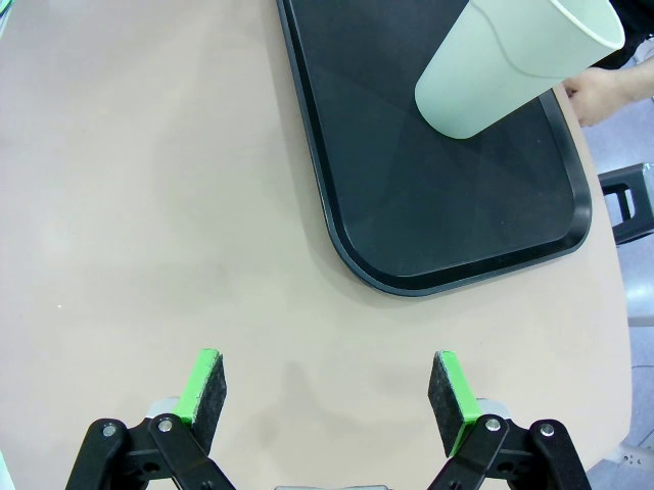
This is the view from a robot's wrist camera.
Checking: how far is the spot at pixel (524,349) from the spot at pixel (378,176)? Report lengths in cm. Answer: 18.8
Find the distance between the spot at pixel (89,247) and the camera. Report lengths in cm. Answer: 22.0
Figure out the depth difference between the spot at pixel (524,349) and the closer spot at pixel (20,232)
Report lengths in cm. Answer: 6.4
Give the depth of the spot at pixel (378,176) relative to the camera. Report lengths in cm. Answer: 26.4
